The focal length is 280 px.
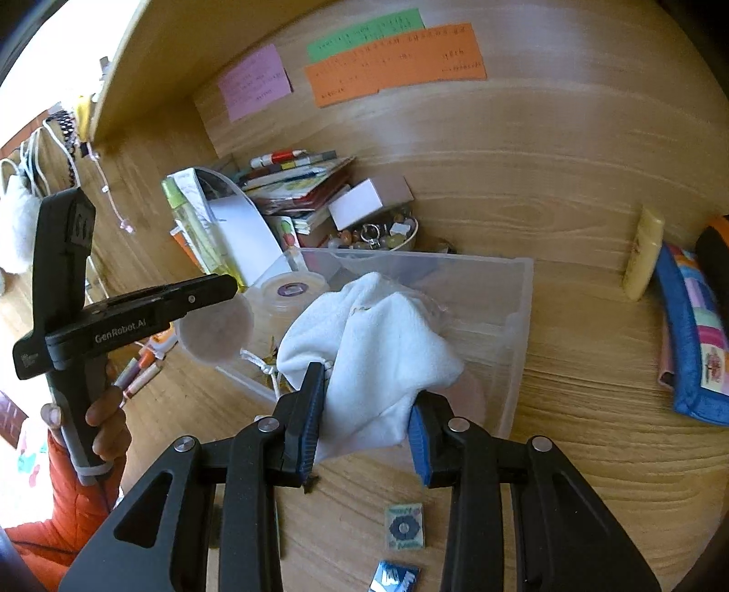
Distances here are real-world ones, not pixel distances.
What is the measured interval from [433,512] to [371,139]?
14.62 inches

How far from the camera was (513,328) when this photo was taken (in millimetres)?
217

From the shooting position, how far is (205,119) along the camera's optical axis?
0.379m

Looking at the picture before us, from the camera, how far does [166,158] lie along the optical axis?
1.154ft

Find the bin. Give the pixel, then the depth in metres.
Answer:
(520, 313), 0.158 metres

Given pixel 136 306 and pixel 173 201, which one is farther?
pixel 173 201

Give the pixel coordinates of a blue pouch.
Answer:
(692, 332)

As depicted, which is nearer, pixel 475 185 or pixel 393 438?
pixel 393 438

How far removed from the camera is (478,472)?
0.055 m

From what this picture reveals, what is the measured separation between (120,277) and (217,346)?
32.0 cm

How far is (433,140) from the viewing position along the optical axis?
264 mm

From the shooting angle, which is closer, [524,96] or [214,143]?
[524,96]

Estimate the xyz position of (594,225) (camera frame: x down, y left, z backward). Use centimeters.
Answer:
(-8.4, -25.6, -21.9)

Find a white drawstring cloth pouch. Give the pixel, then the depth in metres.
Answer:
(364, 337), 0.104 metres

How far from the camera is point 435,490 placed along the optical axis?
15.8cm

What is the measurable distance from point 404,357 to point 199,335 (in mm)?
150

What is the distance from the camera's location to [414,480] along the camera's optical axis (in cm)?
16.8

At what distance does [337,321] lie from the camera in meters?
0.125

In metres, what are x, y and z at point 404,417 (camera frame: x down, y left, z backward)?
(0.040, -0.016, -0.092)

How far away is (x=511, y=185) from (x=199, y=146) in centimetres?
50.5
